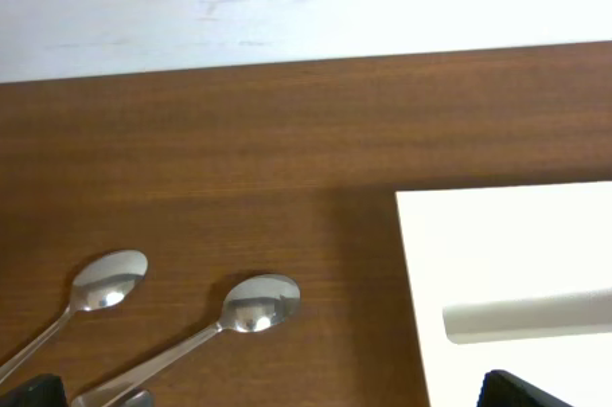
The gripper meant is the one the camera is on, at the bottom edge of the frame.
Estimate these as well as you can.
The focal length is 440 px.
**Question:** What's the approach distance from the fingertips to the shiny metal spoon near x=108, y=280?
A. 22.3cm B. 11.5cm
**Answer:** A.

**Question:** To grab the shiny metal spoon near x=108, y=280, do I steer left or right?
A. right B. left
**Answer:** B.

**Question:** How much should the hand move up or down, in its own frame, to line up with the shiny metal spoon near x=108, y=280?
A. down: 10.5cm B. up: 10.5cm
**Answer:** A.

